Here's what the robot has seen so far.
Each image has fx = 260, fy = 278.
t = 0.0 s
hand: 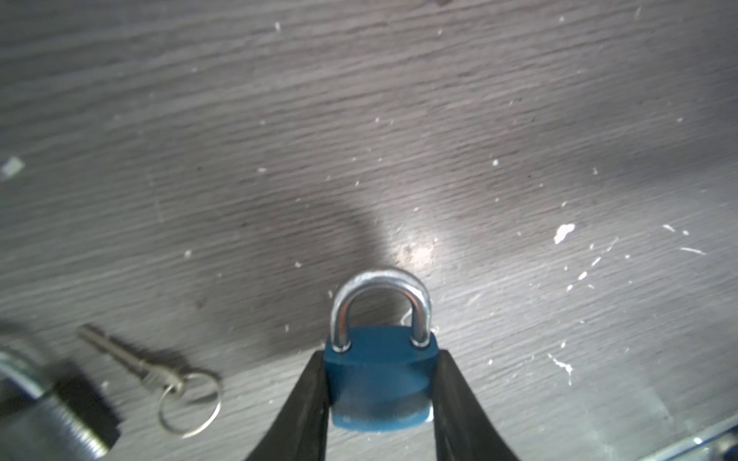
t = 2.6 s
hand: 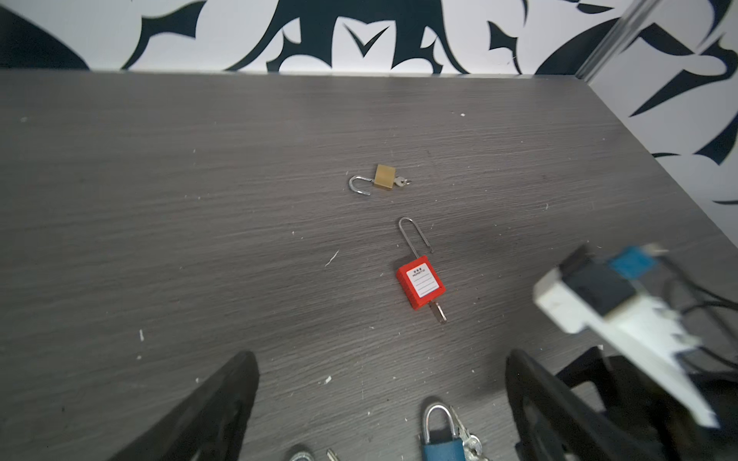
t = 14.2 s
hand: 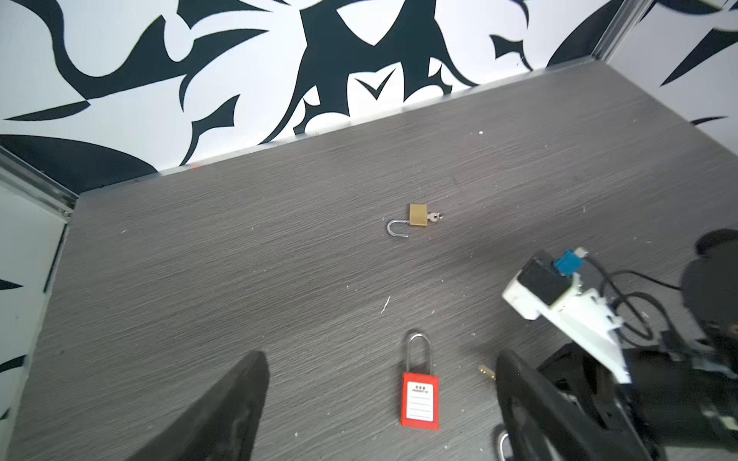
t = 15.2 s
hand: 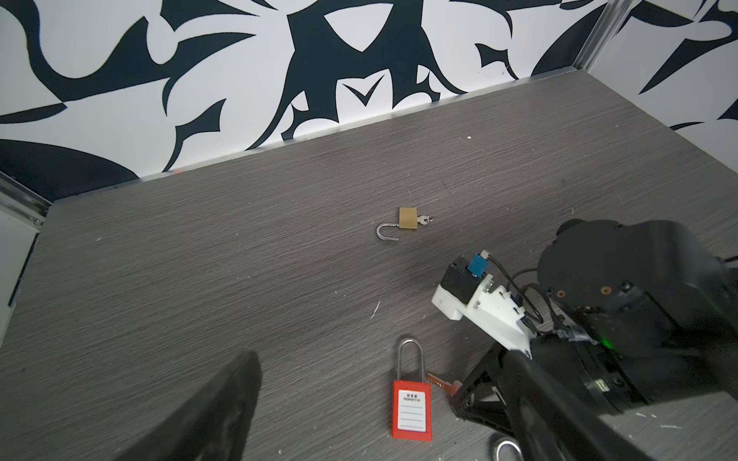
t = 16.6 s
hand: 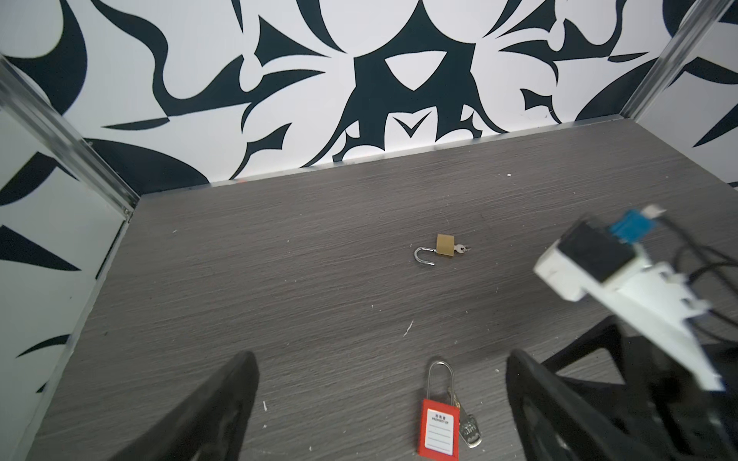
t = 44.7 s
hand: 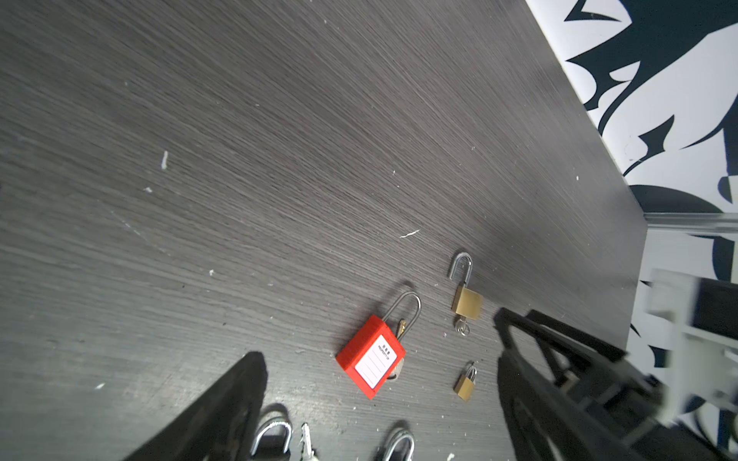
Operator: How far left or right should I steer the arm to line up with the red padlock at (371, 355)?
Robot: left 0.4 cm
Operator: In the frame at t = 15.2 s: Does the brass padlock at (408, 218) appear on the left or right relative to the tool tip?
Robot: right
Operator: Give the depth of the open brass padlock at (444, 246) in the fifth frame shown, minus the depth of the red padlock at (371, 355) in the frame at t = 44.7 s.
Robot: 20.7 cm
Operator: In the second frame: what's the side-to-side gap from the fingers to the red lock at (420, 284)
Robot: right 4.9 cm
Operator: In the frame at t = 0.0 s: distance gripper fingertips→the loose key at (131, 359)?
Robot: 8.7 cm
